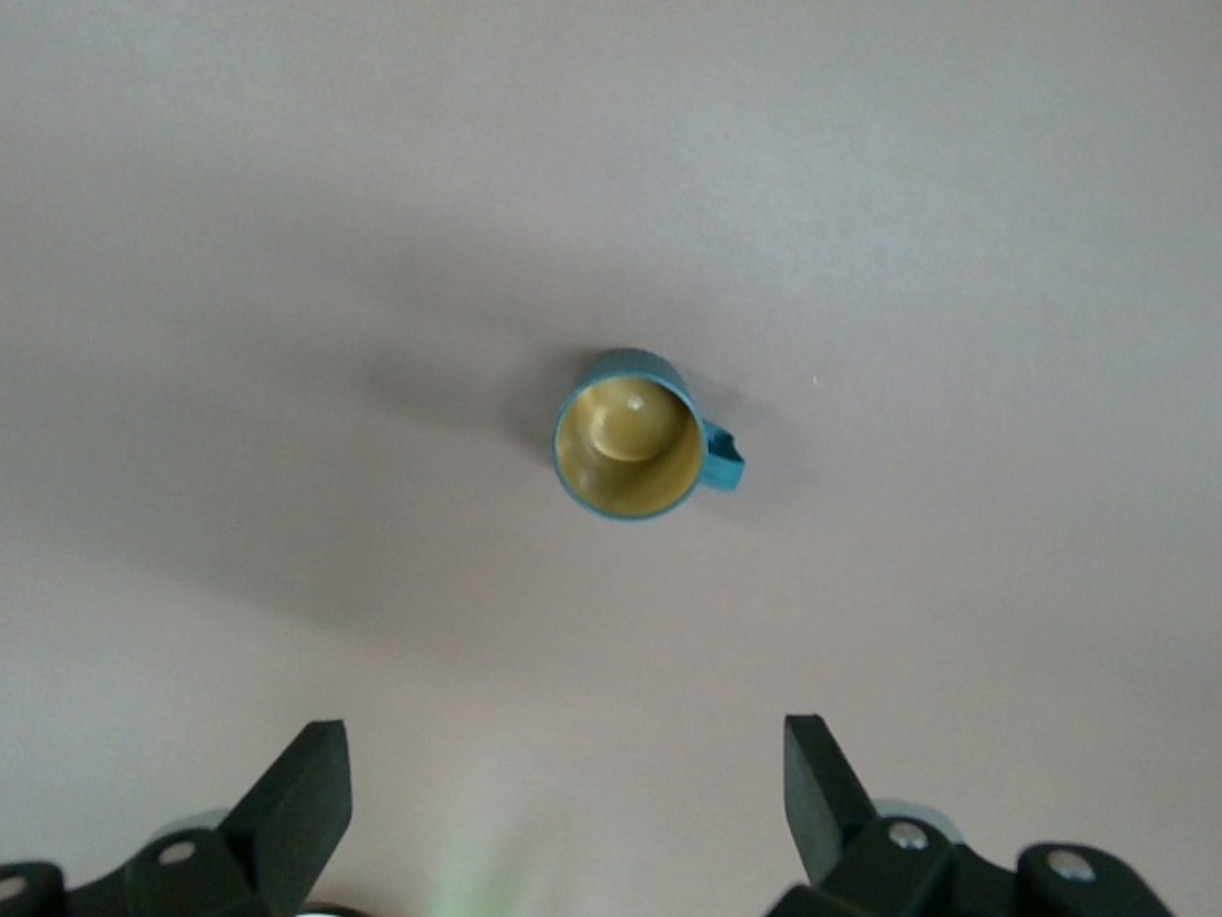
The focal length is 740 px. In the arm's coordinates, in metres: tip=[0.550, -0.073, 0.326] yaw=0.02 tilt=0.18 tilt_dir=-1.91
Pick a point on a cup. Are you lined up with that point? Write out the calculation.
Cup: at (634, 447)
Where the gripper would land: (625, 413)
Gap right in the image: about 0.007 m
Gap up in the image: about -0.023 m
Image right, in the arm's axes = (cos(yaw), sin(yaw)) = (cos(0.02), sin(0.02)) = (1.000, 0.020)
Image up, in the arm's axes = (-sin(yaw), cos(yaw)) = (-0.020, 1.000)
Move = gap right * image right + gap up * image up = 0.007 * (1.000, 0.020) + (-0.023) * (-0.020, 1.000) = (0.007, -0.023) m
New position = tip + move = (0.550, -0.073) + (0.007, -0.023) = (0.557, -0.096) m
Distance to move = sqrt(0.007^2 + (-0.023)^2) = 0.024 m
Lined up (within 0.02 m)? 0.024 >= 0.02, so no
